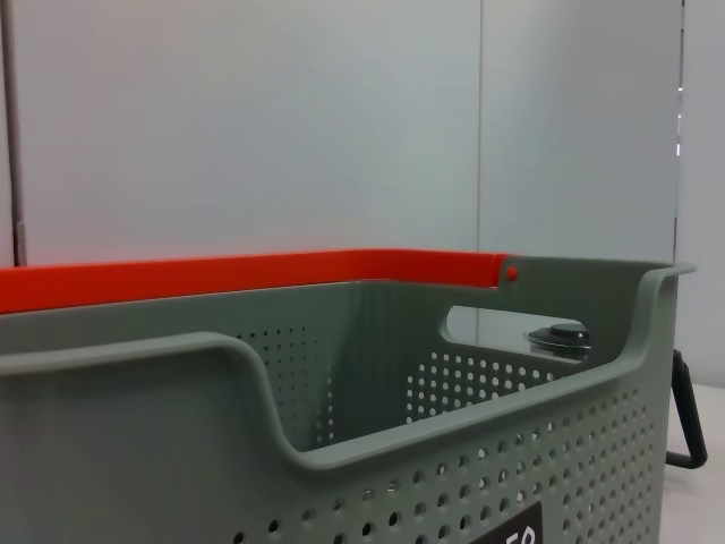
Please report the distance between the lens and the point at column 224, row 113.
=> 460 millimeters
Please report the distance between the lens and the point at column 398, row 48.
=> 559 millimeters
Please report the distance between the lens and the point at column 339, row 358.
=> 512 millimeters
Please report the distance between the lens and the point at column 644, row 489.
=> 324 millimeters
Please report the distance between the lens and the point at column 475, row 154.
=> 635 millimeters
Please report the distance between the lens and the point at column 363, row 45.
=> 535 millimeters
